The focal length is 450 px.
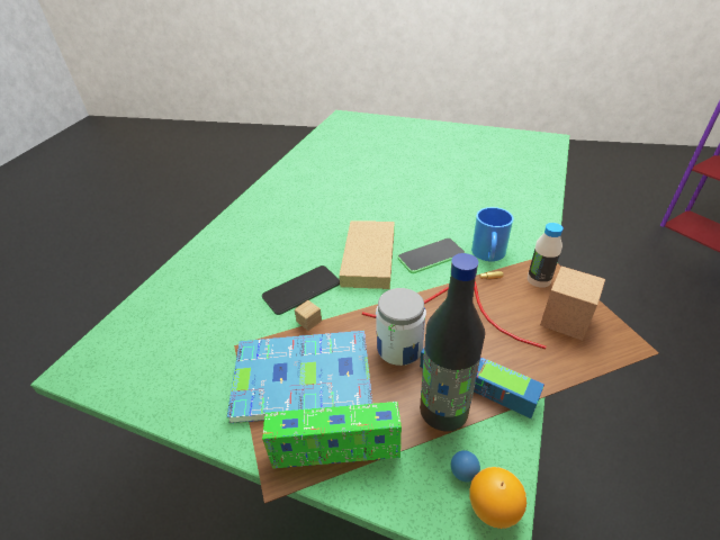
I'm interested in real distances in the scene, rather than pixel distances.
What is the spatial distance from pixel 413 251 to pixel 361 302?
0.189 meters

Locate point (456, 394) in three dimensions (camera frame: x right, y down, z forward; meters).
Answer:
(0.132, 0.171, 0.613)

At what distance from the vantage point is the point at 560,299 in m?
0.770

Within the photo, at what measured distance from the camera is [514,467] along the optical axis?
2.072 ft

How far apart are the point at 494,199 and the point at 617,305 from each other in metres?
0.956

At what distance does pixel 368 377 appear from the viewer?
28.94 inches

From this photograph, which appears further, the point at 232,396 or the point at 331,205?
the point at 331,205

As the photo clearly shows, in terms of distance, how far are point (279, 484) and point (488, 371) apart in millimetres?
355

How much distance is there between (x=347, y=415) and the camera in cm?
60.9

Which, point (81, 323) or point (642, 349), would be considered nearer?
point (642, 349)

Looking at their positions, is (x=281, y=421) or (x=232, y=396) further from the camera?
(x=232, y=396)

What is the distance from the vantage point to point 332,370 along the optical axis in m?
0.749

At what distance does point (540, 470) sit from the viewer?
1287 mm

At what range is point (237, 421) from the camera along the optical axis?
701 millimetres

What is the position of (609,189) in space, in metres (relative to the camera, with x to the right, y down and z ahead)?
(1.356, -0.438, 2.430)

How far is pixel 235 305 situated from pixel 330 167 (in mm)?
604

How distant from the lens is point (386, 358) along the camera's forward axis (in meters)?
0.767
